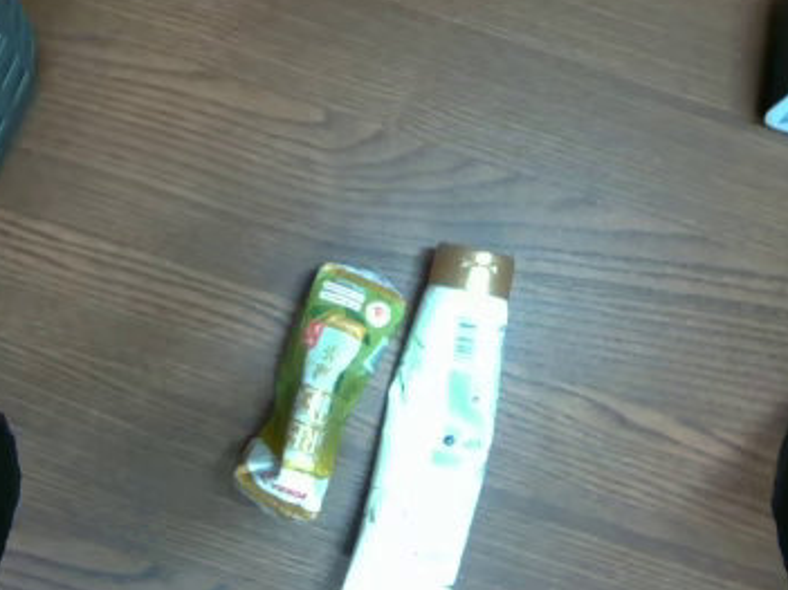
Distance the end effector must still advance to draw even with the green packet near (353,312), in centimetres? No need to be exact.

26

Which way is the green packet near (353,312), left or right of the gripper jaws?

left

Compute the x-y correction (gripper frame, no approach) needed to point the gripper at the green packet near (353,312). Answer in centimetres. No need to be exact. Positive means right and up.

(-2, -16)

